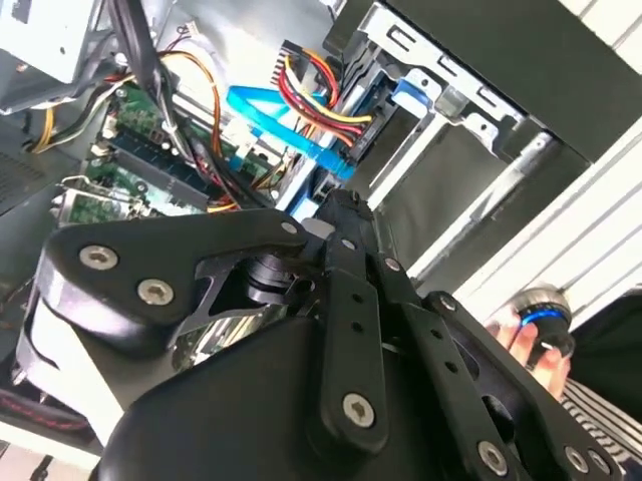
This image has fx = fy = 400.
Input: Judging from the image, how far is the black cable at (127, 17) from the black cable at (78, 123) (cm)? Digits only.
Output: 17.5
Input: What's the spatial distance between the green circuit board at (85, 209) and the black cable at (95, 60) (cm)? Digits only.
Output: 18.4
